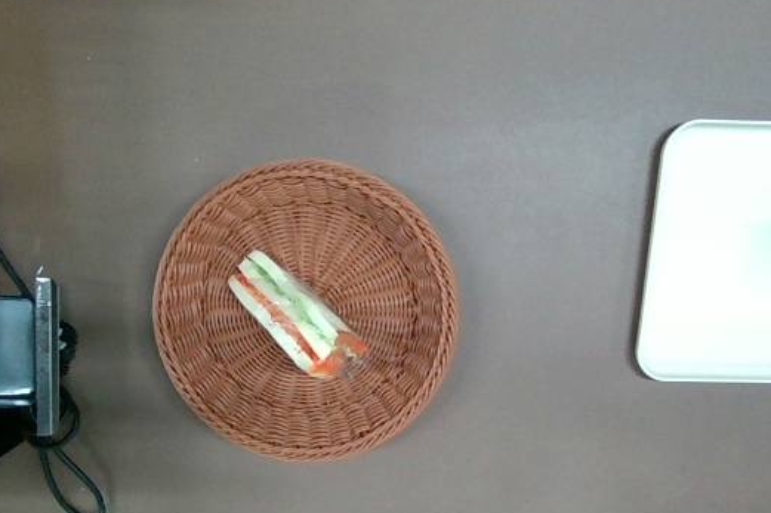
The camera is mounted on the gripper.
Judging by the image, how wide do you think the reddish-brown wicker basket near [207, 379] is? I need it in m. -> 0.292
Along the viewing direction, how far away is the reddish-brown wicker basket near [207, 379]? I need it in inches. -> 23.1
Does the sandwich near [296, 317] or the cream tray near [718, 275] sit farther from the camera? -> cream tray
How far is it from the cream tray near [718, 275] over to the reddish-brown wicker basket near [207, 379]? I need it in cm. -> 53.8
